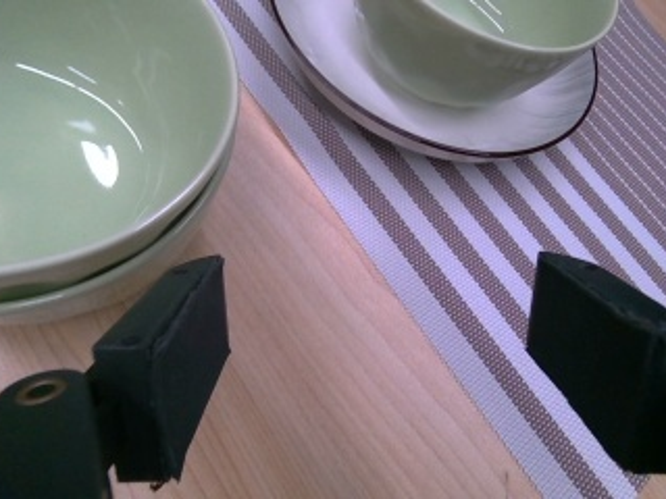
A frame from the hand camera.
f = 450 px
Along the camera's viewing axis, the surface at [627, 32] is 321mm out.
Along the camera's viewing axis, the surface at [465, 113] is 242mm out.
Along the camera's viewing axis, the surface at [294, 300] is 186mm out.
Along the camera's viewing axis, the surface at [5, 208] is 164mm out.
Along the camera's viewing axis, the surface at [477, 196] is 229mm out.
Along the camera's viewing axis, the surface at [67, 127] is 173mm out.
